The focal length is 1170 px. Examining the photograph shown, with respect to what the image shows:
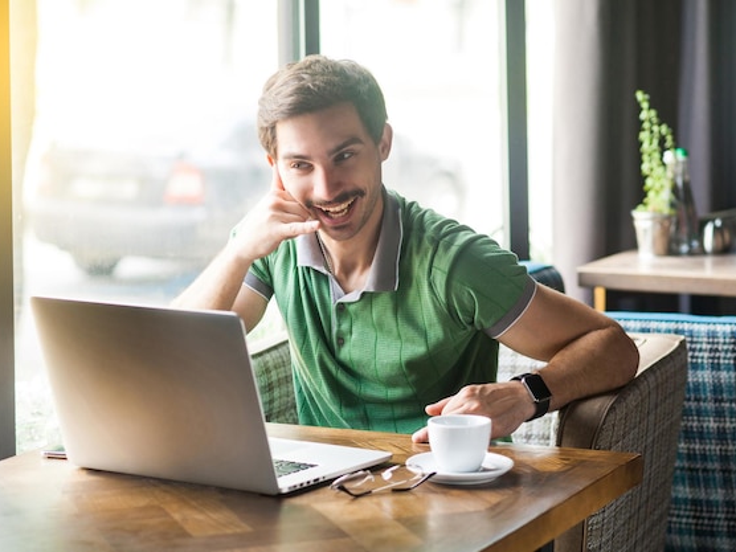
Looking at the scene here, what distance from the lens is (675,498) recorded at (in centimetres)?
285

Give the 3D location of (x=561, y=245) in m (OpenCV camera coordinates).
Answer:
(0.72, -0.11, 4.34)

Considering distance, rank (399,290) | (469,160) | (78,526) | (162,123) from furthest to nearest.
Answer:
(469,160)
(162,123)
(399,290)
(78,526)

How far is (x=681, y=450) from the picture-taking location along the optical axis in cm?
283

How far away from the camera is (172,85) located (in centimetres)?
273

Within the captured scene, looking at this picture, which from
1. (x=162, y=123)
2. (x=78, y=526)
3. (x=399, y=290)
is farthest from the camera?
(x=162, y=123)

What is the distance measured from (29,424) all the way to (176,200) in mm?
644

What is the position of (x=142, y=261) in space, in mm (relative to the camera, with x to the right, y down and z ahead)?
(-506, -33, 2630)

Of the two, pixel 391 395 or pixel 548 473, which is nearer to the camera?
pixel 548 473

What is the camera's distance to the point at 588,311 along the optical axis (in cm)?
210

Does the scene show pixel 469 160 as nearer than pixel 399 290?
No

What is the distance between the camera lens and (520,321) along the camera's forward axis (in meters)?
2.06

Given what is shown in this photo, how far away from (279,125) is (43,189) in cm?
54

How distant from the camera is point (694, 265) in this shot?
3633mm

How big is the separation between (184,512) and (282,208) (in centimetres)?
80

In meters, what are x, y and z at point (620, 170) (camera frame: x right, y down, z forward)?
(0.96, -0.40, 4.49)

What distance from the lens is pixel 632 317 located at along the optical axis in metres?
2.80

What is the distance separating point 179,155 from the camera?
9.00 ft

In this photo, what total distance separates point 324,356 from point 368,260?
195 mm

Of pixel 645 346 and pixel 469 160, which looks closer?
pixel 645 346

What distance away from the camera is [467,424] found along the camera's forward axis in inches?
61.8

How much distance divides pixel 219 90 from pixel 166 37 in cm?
23

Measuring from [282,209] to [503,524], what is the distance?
0.93m
